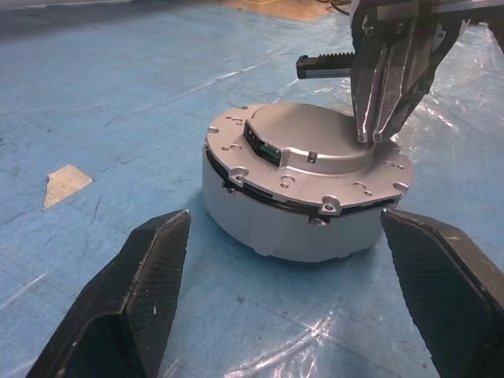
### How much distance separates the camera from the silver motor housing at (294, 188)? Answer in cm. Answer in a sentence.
In camera coordinates, the silver motor housing at (294, 188) has a depth of 11.7cm.

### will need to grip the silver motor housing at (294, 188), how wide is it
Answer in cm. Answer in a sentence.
The width across the silver motor housing at (294, 188) works out to 8.2cm.

